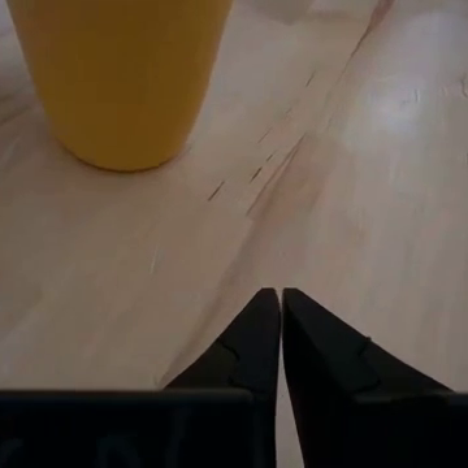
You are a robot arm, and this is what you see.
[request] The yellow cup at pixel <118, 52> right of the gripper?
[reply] No
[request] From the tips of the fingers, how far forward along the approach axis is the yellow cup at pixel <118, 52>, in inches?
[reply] 1.7
